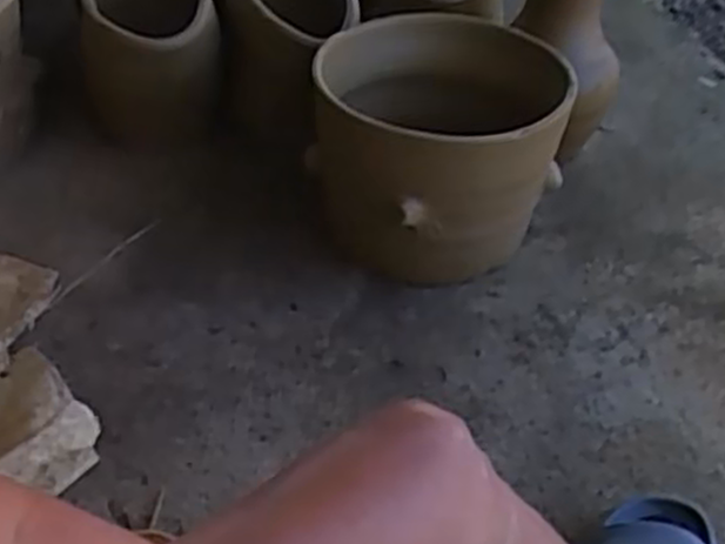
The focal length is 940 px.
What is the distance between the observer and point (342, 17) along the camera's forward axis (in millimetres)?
1239

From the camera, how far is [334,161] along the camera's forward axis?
1116 mm

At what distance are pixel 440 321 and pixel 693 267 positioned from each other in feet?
1.235

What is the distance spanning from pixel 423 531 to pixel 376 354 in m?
0.616

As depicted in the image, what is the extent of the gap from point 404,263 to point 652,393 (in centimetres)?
32.3

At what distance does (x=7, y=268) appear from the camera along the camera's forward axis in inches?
46.10

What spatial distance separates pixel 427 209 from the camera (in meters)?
1.061

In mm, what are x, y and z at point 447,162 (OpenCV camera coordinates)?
(92, -119, 1017)

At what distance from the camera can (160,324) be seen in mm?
1110

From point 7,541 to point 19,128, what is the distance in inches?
46.99

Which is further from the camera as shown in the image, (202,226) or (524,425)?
(202,226)

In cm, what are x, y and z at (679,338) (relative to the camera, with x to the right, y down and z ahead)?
(38.2, 8.1, 111.7)

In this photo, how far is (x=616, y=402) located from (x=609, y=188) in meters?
0.429

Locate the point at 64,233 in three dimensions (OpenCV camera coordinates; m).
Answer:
(-0.390, -0.051, 1.238)

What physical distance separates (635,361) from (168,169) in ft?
2.395

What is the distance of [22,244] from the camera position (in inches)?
48.83

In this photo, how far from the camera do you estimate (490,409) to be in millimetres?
1011

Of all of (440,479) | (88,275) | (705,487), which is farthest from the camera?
(88,275)

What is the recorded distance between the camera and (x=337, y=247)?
3.795 ft

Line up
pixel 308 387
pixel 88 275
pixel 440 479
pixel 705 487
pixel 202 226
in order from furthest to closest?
pixel 202 226 → pixel 88 275 → pixel 308 387 → pixel 705 487 → pixel 440 479

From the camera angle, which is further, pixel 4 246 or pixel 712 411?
pixel 4 246

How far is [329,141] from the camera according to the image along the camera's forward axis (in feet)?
3.617

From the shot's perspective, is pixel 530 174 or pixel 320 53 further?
pixel 320 53
